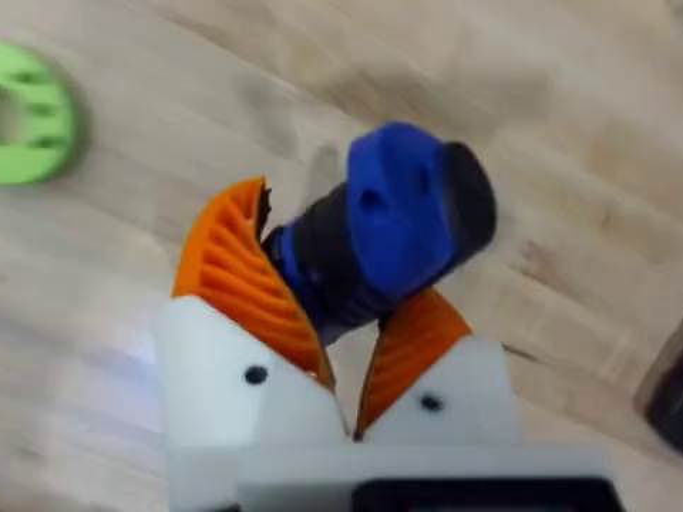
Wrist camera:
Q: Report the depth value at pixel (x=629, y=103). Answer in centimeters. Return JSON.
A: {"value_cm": 37.8}
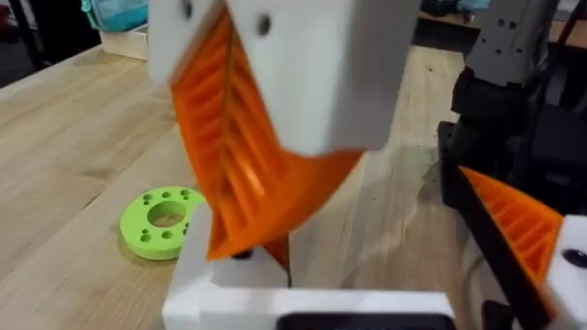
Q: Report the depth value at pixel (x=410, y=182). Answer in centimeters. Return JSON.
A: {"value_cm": 46.0}
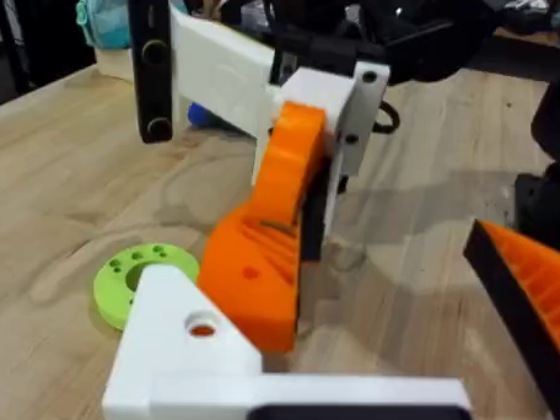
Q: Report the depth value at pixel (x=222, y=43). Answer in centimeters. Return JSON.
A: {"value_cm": 28.6}
